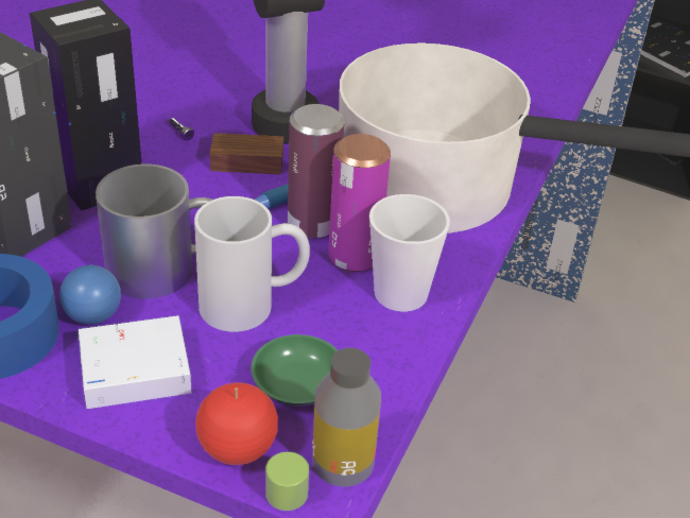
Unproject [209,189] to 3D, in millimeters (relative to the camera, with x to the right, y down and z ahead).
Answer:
(-146, -75, 1134)

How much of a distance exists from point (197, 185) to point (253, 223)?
0.643 feet

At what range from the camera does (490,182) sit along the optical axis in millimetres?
1075

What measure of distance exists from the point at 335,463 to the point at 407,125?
524 millimetres

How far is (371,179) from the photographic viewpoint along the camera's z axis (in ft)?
3.170

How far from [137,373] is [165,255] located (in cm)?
12.9

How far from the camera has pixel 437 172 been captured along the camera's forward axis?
104.2cm

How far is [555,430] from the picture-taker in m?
1.917

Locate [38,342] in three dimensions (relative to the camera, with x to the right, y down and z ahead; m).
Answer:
(-0.267, 0.073, 0.916)

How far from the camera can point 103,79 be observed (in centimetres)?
101.6

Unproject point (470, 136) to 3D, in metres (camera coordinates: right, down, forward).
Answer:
(0.147, -0.143, 1.220)

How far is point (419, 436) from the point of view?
1889 millimetres

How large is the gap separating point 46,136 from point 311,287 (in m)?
0.289

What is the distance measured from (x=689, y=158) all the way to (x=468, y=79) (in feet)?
5.234

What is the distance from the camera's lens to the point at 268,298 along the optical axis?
0.972m

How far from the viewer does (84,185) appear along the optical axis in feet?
3.530

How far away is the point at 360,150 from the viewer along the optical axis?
96.9cm

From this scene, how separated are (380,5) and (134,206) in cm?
61.2
